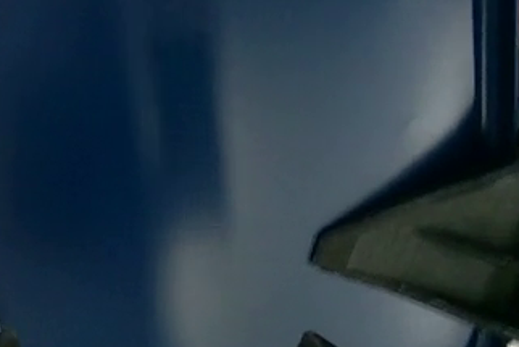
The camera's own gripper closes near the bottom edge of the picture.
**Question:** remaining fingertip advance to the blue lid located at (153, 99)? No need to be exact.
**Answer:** 0.09m

